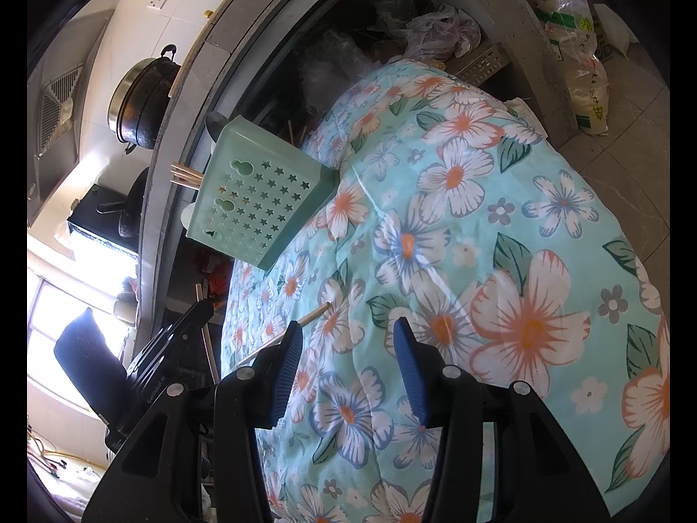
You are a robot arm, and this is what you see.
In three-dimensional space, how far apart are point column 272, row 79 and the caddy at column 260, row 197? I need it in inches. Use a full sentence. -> From point column 272, row 79 to the caddy at column 260, row 197 it is 26.9 inches.
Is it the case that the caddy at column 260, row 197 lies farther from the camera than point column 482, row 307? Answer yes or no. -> yes
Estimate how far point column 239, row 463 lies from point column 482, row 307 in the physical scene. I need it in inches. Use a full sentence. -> A straight line from point column 482, row 307 to point column 239, row 463 would be 5.0 inches long.
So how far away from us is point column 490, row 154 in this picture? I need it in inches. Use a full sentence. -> Point column 490, row 154 sits 5.3 inches from the camera.
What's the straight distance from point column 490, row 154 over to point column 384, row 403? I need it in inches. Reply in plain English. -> Straight-line distance, point column 490, row 154 to point column 384, row 403: 7.0 inches.
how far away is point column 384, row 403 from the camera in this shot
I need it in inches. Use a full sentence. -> Seen from the camera, point column 384, row 403 lies at a depth of 5.3 inches.
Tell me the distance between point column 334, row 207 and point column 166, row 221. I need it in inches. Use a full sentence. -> Point column 334, row 207 and point column 166, row 221 sit about 19.4 inches from each other.
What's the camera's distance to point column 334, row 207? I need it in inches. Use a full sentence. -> The distance from the camera to point column 334, row 207 is 9.7 inches.
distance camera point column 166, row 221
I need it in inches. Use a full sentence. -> From the viewpoint of this photo, point column 166, row 221 is 19.0 inches away.
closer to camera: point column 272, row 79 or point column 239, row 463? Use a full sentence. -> Of point column 272, row 79 and point column 239, row 463, the camera is closer to point column 239, row 463.
